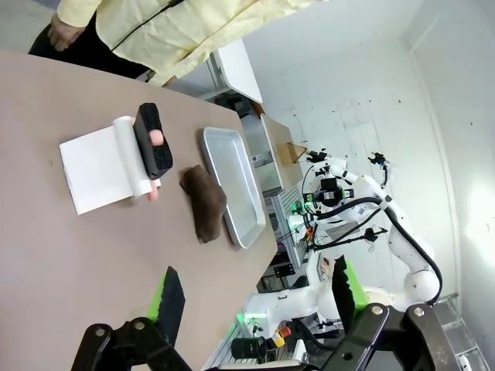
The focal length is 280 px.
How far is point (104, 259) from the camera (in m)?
0.356
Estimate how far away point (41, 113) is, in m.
0.292
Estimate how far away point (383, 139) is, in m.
3.434
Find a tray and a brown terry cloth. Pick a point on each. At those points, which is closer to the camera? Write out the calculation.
Tray: at (222, 146), depth ≈ 86.8 cm
Brown terry cloth: at (209, 199), depth ≈ 60.6 cm
Depths: 60.6 < 86.8
Closer to the camera: brown terry cloth
